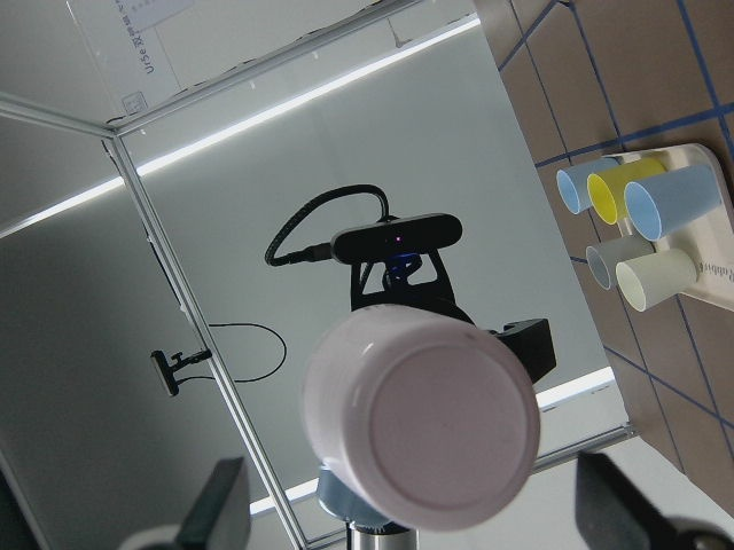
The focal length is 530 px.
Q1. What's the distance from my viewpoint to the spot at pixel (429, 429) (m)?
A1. around 0.201 m

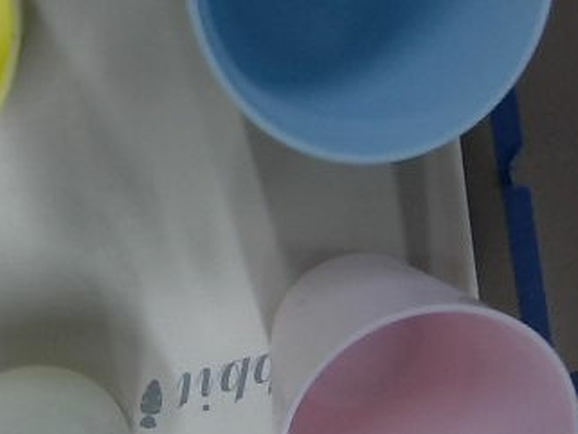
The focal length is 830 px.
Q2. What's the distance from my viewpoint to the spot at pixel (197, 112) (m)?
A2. around 0.252 m

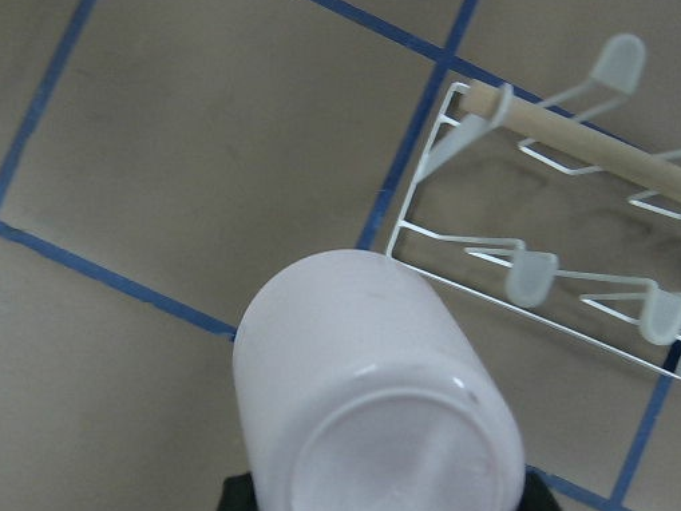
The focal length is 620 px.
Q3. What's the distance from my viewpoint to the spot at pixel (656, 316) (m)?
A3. around 0.285 m

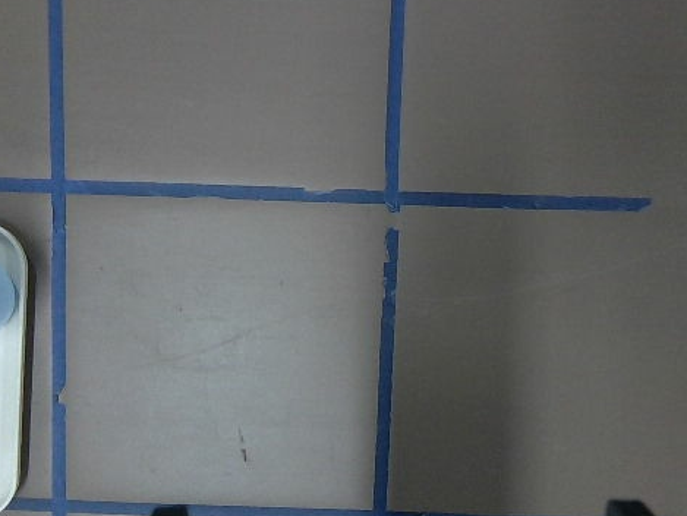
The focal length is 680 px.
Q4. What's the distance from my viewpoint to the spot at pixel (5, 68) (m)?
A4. around 0.479 m

